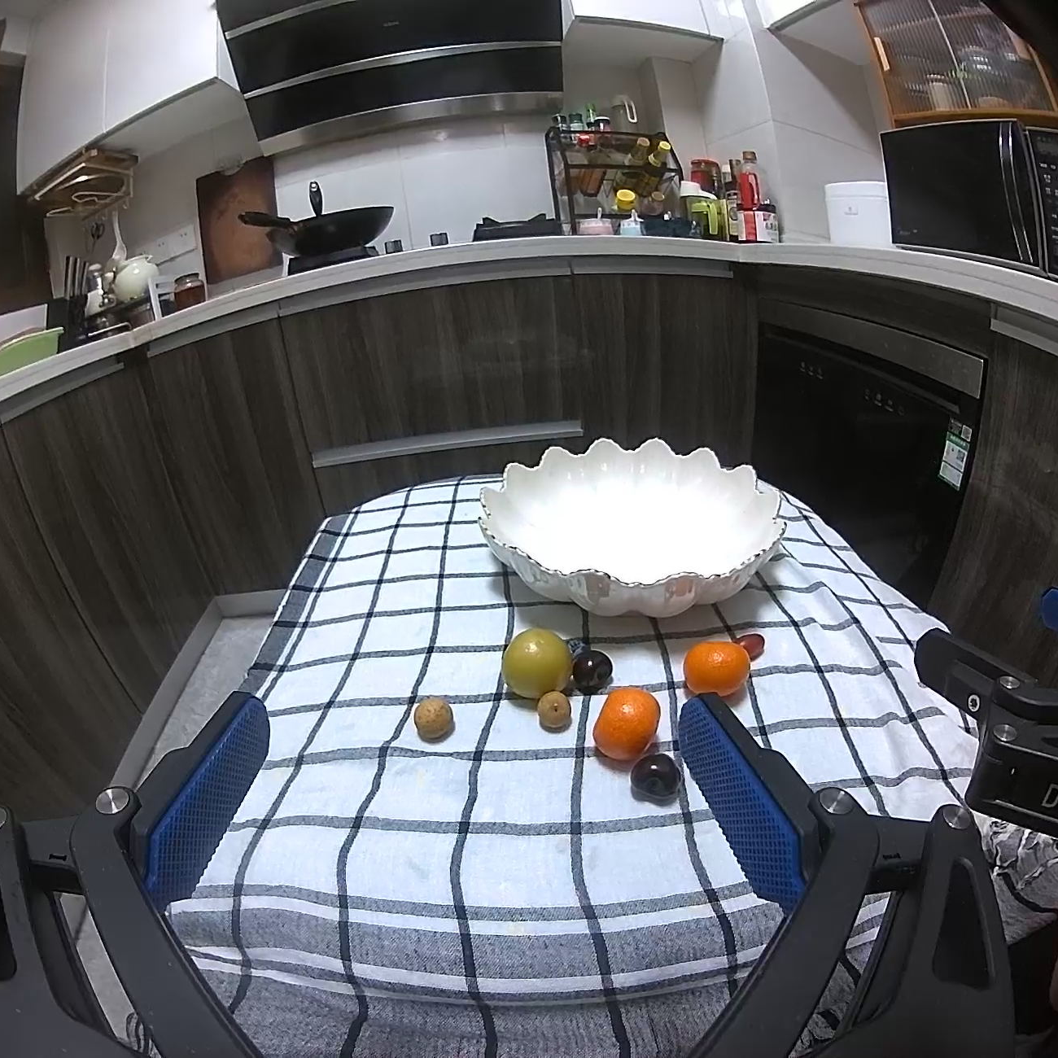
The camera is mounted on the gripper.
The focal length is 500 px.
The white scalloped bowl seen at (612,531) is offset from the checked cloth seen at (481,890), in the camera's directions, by 13.8 centimeters right, 19.4 centimeters up and 28.7 centimeters forward.
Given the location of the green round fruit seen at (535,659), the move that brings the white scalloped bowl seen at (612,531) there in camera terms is 10.3 centimeters left, 9.0 centimeters down and 18.8 centimeters back.
